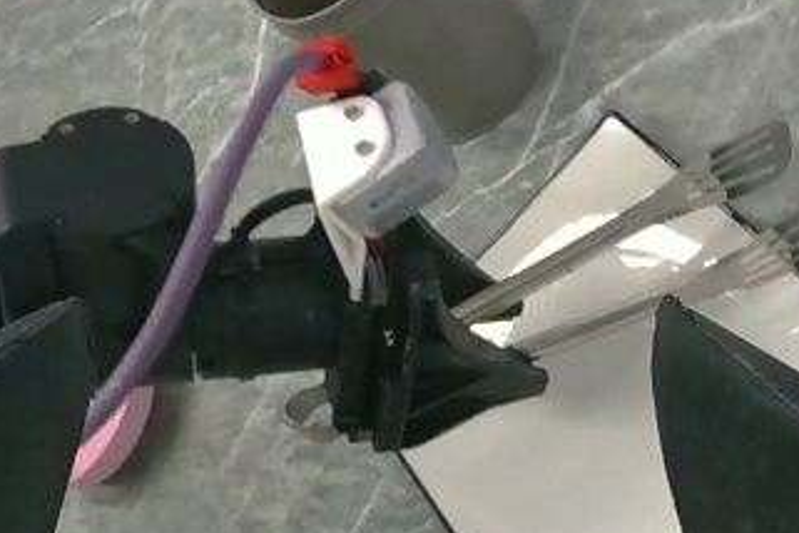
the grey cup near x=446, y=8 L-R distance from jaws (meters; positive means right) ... 0.026
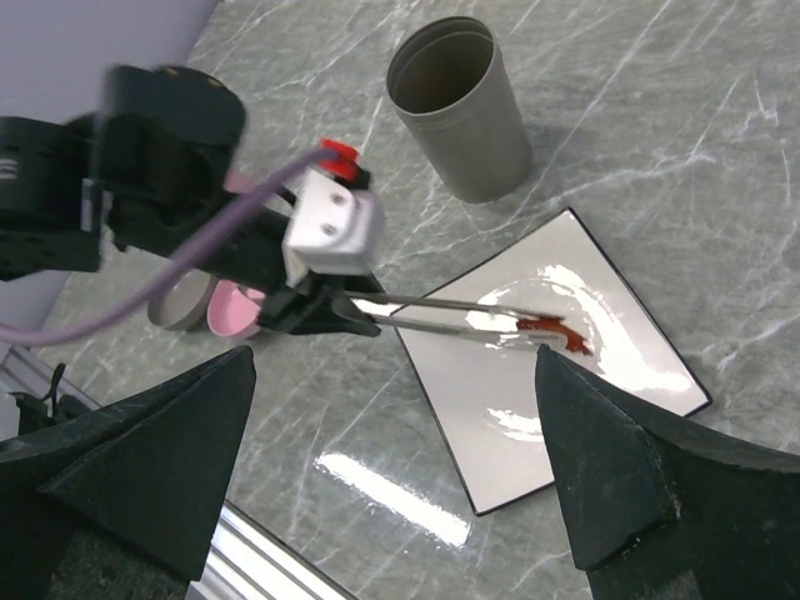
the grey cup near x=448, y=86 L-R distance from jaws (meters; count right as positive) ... 0.042
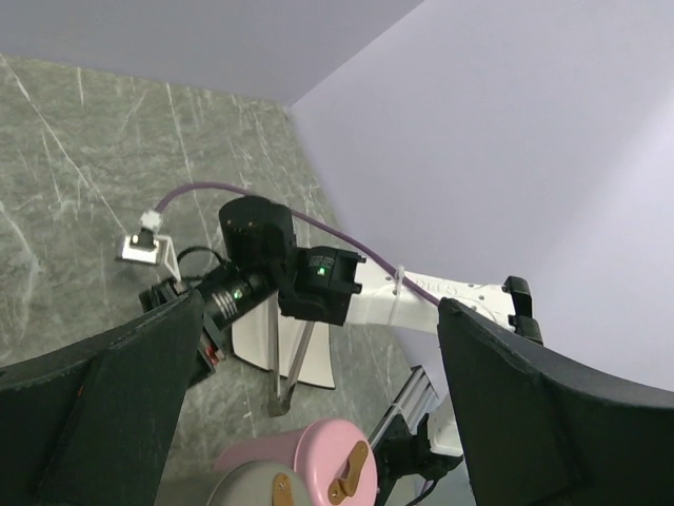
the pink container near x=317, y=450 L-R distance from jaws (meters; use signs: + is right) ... -0.012
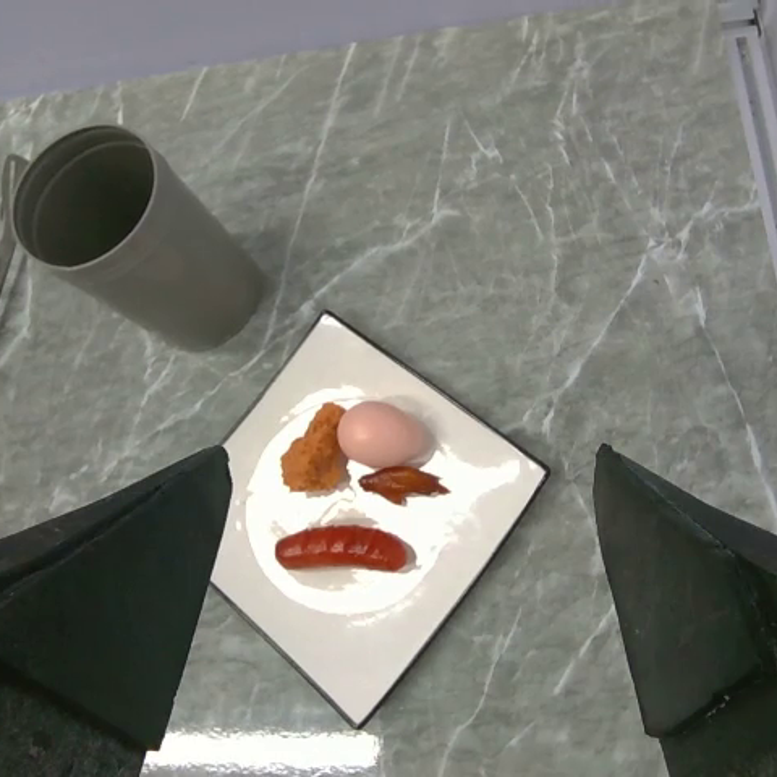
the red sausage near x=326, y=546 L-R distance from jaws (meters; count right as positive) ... -0.067
